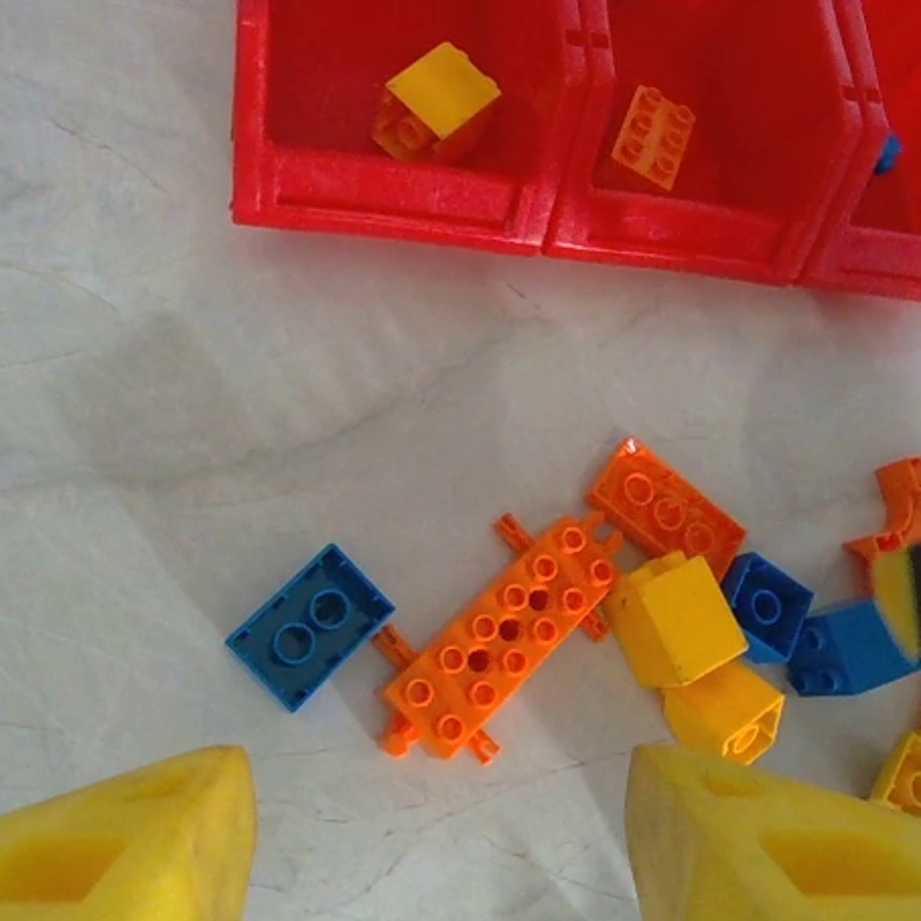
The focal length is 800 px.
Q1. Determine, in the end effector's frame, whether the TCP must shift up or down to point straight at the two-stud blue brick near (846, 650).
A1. Down.

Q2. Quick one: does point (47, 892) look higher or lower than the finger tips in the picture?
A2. Lower.

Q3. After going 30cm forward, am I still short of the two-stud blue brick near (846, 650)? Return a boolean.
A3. False

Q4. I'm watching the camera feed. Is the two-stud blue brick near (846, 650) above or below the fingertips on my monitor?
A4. Above.

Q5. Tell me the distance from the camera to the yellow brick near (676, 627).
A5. Around 28.5cm.

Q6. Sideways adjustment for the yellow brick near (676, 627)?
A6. 8.7cm to the right.

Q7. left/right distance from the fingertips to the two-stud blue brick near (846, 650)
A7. 15.9cm to the right.

